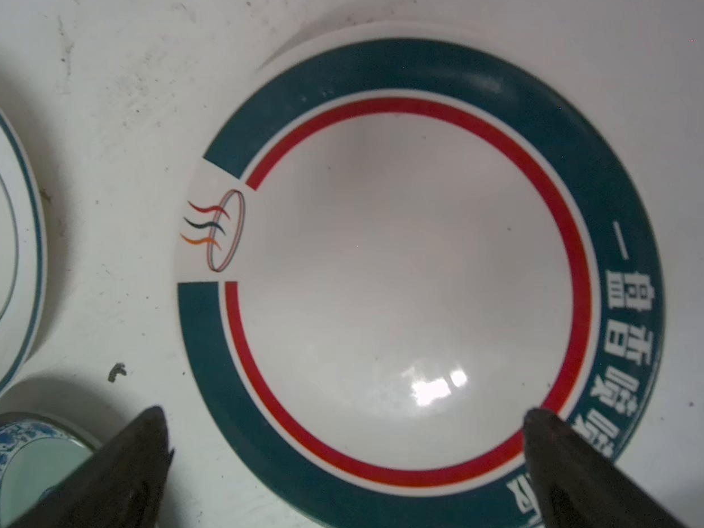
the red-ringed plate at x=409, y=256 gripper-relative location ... right by 2.9 centimeters, up by 0.3 centimeters, forward by 6.7 centimeters
